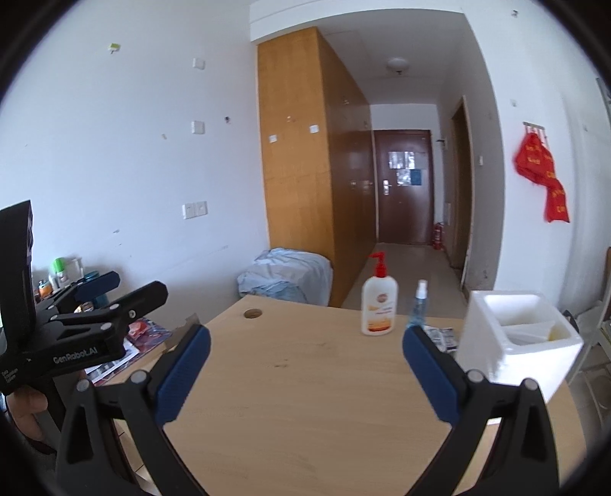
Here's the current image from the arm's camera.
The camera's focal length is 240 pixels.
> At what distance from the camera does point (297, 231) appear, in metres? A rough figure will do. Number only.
1.88
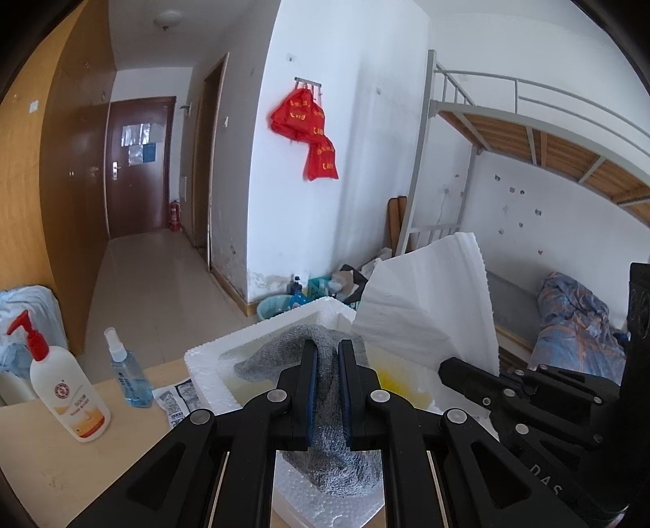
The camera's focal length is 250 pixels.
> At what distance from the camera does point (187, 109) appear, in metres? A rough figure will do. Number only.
2.35
